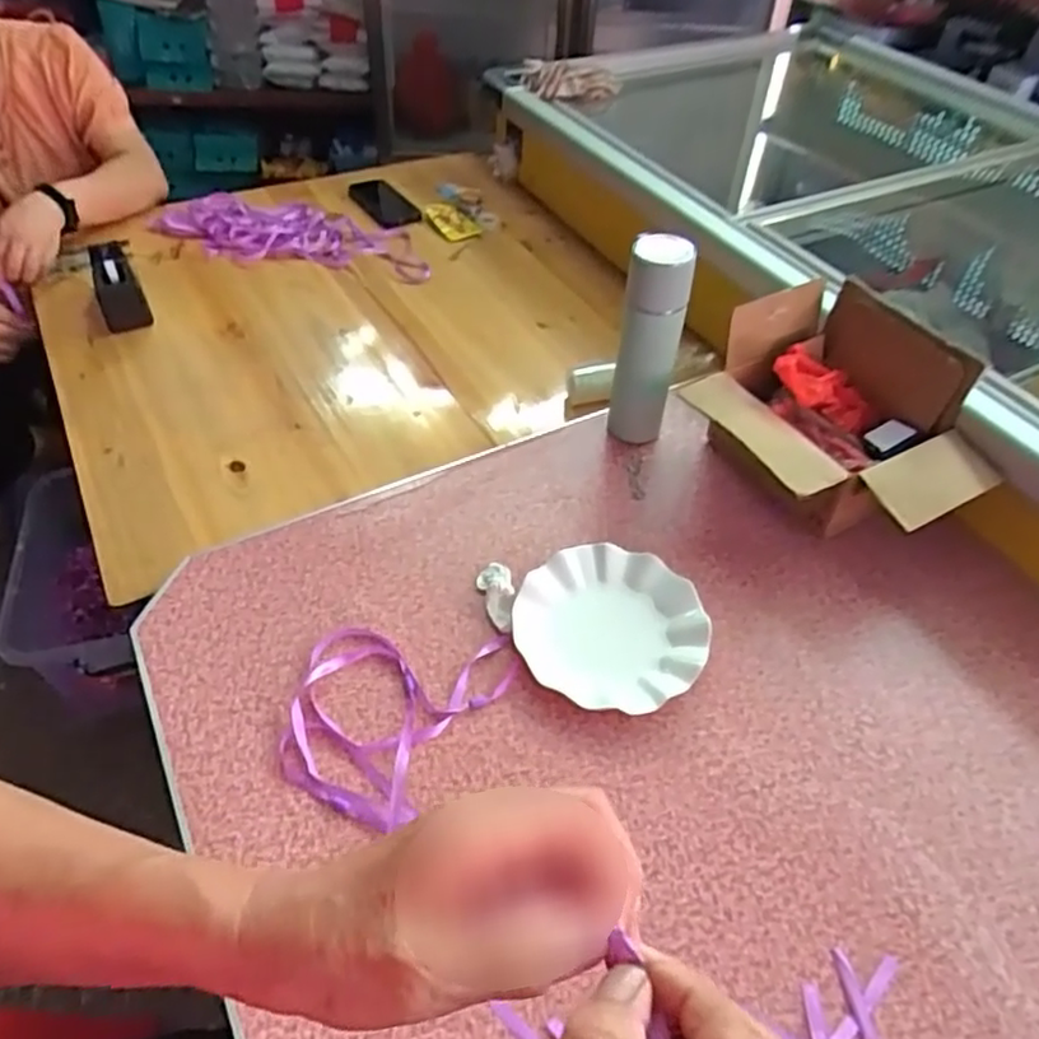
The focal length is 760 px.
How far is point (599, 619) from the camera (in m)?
0.72
